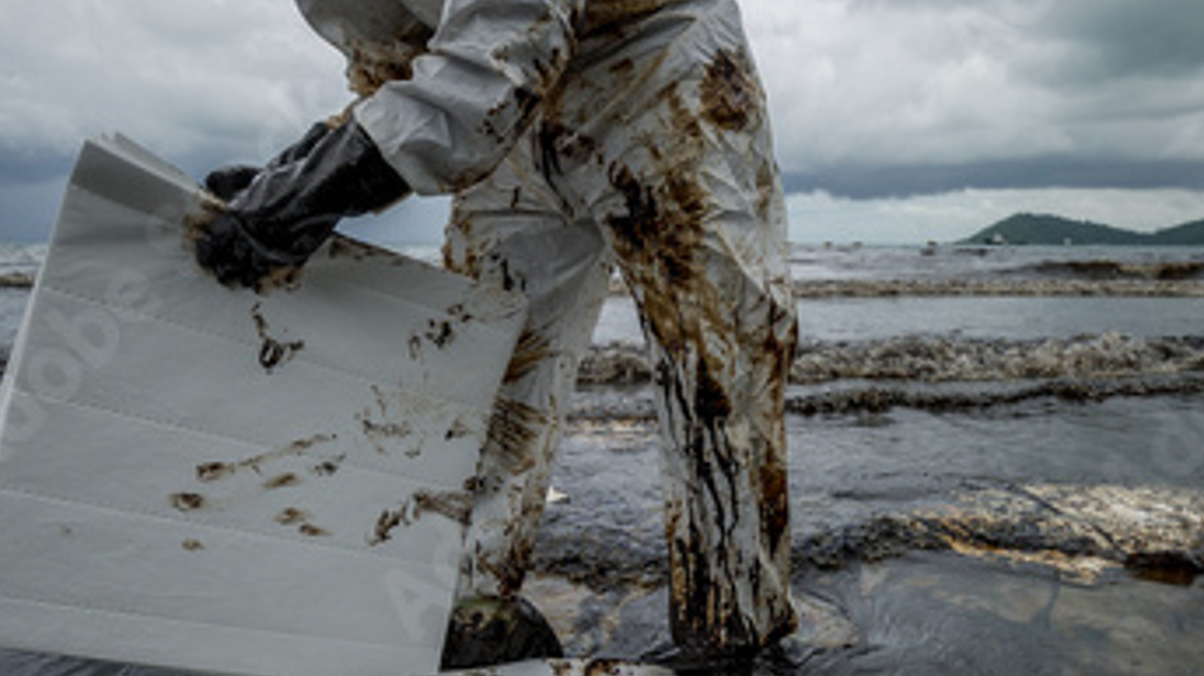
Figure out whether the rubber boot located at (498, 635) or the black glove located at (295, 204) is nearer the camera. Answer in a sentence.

I'd say the black glove.

